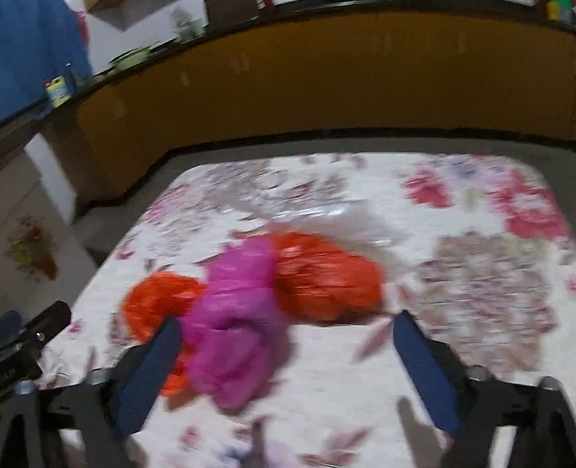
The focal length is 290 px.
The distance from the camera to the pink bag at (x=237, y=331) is 15.8 centimeters.
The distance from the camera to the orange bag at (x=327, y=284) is 19.3 centimeters.
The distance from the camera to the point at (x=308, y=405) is 16.1 centimeters.
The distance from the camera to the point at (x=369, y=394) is 15.7 centimeters.
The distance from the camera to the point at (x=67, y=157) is 144.7 centimeters.
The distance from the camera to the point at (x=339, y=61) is 125.9 centimeters.
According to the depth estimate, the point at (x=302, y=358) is 18.8 centimeters from the camera.
